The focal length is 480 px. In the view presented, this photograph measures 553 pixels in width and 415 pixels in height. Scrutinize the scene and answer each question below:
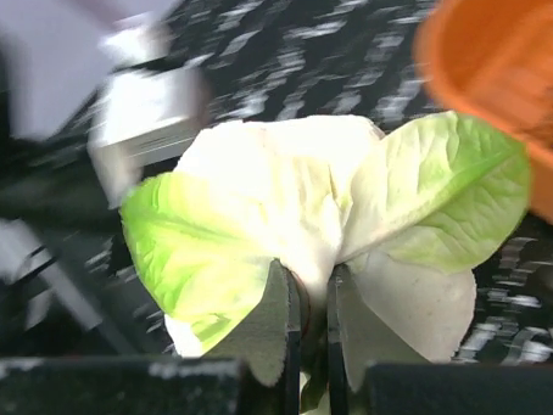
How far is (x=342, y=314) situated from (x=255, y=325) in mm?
19

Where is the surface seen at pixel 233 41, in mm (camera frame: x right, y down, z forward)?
(-60, -235, 687)

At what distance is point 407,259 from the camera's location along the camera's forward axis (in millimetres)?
134

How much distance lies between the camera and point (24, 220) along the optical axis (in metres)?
0.294

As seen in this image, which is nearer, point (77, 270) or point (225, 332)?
point (225, 332)

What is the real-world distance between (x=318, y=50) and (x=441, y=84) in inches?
11.43

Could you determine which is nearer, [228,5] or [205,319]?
[205,319]

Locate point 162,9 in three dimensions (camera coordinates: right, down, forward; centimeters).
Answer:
(-17.5, -30.8, 75.8)

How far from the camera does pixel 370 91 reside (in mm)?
584

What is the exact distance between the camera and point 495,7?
45.3 centimetres

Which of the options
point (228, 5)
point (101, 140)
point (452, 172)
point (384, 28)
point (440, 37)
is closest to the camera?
point (452, 172)

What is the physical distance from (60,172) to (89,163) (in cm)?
1.6

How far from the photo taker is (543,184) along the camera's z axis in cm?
37.2

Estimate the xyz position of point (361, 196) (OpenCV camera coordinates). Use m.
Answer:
(0.025, -0.003, 0.138)

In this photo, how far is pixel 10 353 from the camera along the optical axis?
1.642ft

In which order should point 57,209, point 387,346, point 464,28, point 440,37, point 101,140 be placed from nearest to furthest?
point 387,346 < point 101,140 < point 57,209 < point 440,37 < point 464,28

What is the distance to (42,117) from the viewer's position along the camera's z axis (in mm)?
753

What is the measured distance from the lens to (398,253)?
5.27 inches

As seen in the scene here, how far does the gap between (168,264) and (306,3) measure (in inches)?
23.61

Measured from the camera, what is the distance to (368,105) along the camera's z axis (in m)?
0.580

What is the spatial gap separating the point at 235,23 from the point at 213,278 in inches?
24.40

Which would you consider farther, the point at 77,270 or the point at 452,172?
the point at 77,270

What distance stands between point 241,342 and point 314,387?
4.5 cm
